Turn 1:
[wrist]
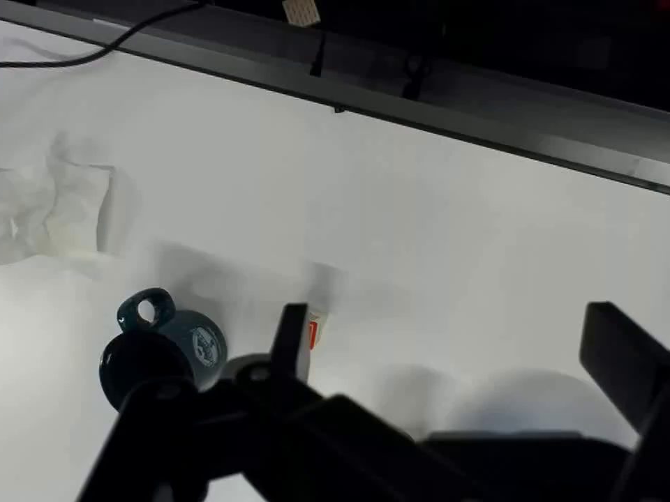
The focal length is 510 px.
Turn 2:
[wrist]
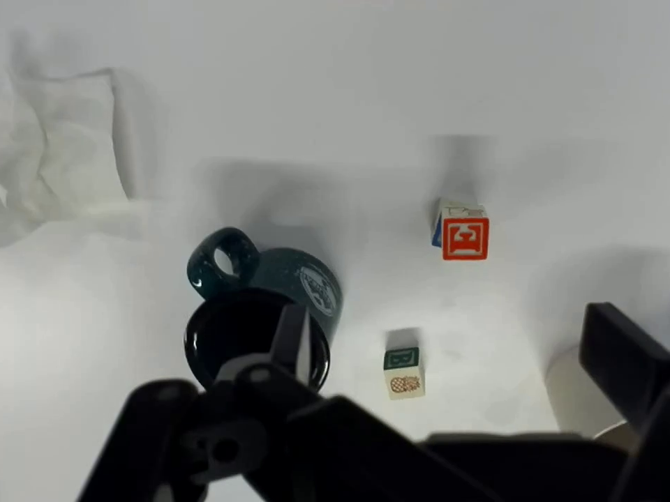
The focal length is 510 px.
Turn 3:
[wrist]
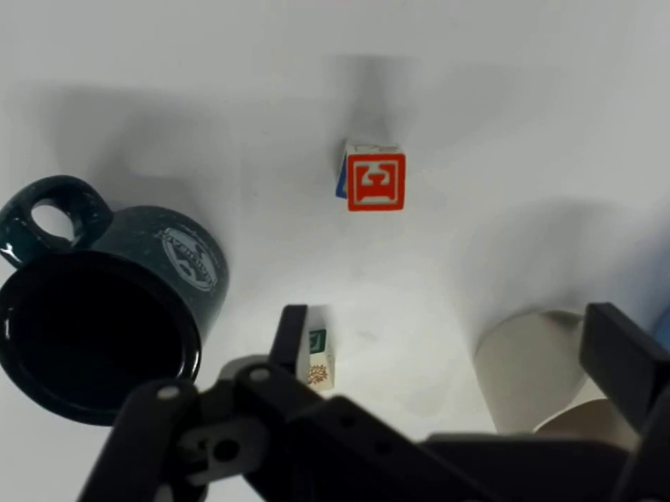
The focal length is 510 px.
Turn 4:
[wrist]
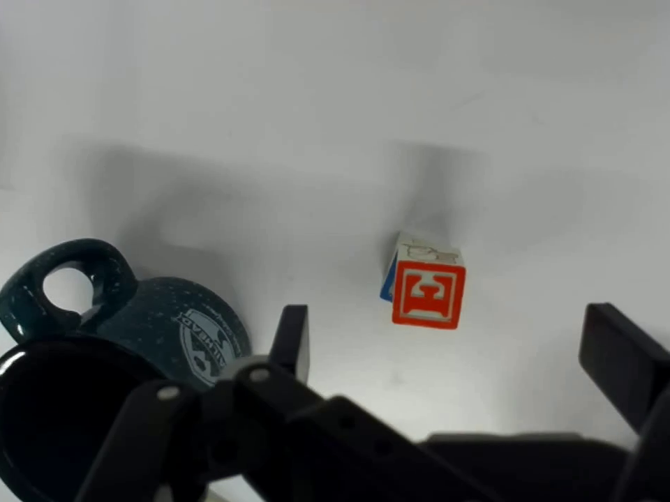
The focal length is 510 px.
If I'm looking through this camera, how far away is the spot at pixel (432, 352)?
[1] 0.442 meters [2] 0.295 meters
2

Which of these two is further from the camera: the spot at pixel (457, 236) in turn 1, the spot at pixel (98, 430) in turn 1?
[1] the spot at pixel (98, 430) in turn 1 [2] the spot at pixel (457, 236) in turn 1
1

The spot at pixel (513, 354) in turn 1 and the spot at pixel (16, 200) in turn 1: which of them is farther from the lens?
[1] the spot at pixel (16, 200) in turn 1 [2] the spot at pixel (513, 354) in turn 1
1

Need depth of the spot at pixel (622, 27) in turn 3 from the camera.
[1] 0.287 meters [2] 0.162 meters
1

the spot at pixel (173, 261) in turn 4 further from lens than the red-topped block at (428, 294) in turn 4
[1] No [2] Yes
2

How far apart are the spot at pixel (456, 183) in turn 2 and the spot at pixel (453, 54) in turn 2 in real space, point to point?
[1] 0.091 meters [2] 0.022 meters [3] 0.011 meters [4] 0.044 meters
1

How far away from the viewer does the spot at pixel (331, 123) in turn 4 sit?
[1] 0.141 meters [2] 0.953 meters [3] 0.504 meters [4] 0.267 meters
4

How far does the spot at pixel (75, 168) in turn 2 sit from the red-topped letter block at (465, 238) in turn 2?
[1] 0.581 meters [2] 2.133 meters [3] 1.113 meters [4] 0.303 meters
4

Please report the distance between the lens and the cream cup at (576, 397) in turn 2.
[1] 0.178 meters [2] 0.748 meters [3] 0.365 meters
3

